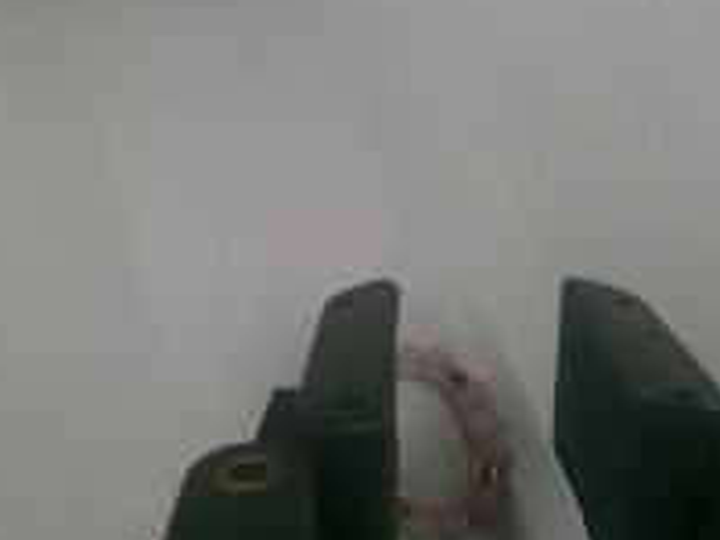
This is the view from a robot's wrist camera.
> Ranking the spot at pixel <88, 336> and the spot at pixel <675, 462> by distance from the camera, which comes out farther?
spot at pixel <88, 336>
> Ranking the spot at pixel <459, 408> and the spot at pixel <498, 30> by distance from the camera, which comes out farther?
spot at pixel <498, 30>
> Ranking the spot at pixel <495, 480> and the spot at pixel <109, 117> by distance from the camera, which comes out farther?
spot at pixel <109, 117>
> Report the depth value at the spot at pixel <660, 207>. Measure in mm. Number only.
131
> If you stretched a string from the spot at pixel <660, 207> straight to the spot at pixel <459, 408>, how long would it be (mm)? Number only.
50
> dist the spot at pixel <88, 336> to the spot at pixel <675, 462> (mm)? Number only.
94
